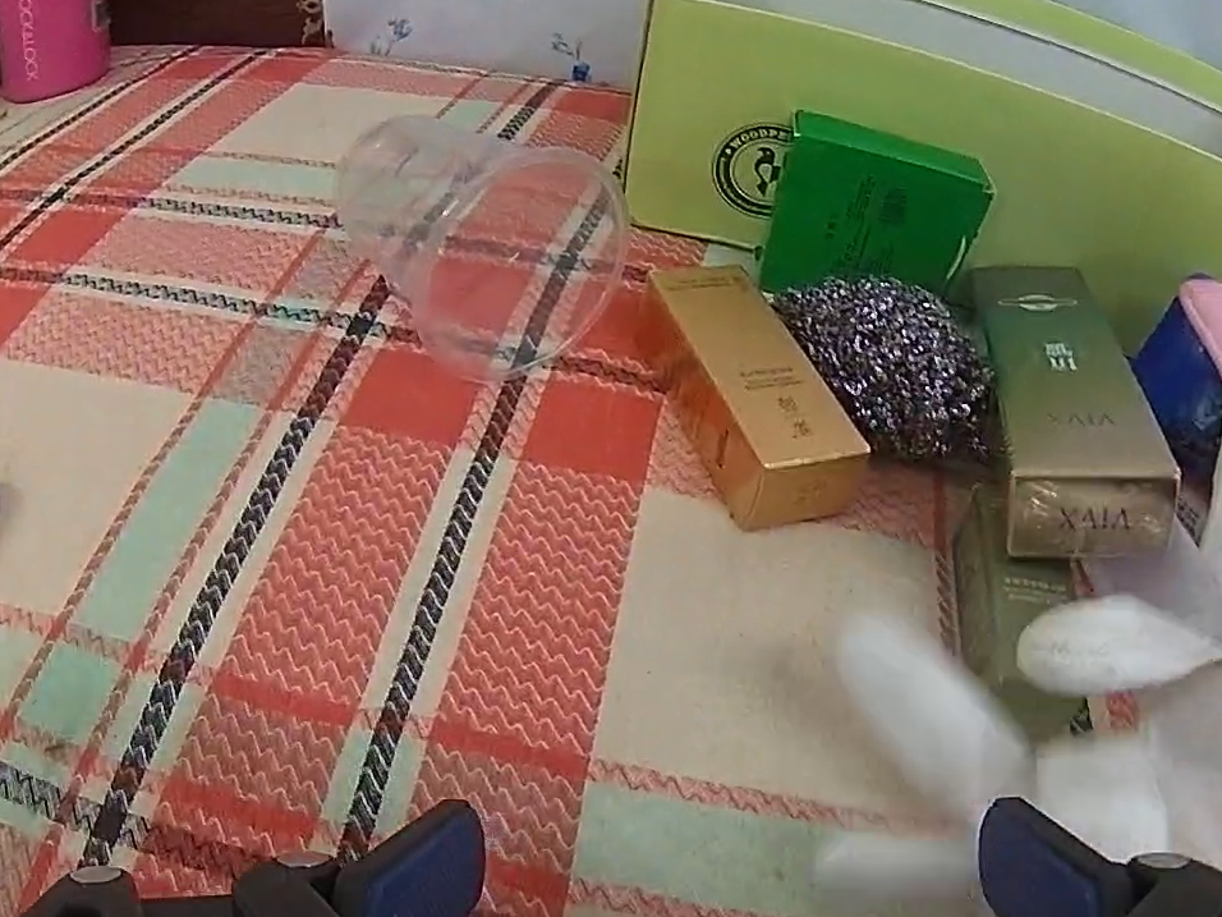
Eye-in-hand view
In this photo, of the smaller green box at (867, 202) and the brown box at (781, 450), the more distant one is the smaller green box.
